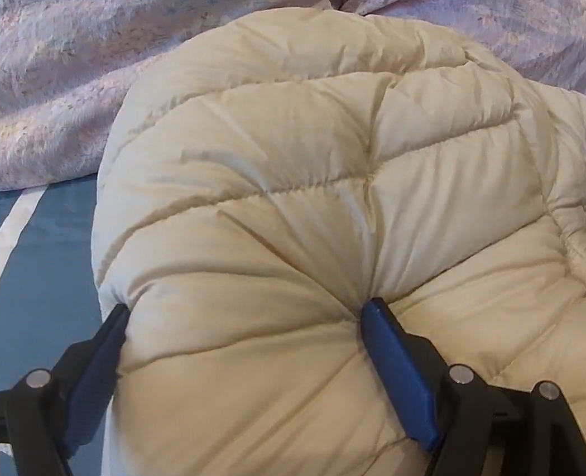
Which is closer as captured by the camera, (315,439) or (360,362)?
(315,439)

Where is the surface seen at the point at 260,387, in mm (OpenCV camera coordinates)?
(-8, 39, 84)

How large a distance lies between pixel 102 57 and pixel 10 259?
0.557 ft

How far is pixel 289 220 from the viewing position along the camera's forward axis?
105 mm

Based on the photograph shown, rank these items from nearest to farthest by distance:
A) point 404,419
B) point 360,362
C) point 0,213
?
point 404,419 < point 360,362 < point 0,213

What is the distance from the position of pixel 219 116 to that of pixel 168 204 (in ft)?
0.11

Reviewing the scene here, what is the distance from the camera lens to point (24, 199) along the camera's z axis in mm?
227

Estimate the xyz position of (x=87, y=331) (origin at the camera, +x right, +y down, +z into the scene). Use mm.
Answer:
(-108, 52, 156)

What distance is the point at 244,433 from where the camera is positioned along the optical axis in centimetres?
7.6

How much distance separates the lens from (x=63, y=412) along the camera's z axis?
0.189ft

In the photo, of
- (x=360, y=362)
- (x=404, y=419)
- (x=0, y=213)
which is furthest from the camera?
(x=0, y=213)

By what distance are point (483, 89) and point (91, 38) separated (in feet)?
0.86

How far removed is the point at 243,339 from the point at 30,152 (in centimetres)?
25.0

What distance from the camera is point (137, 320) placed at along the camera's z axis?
0.297 feet

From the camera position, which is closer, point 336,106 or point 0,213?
point 336,106

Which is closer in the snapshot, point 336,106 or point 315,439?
point 315,439

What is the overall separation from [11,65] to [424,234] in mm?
312

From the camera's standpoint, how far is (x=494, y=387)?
7.5cm

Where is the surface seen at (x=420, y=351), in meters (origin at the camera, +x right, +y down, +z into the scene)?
(0.036, 0.031, 0.088)

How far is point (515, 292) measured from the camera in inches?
4.33

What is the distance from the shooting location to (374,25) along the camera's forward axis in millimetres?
140

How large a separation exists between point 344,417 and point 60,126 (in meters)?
0.27

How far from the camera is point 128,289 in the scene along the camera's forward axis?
0.09 metres
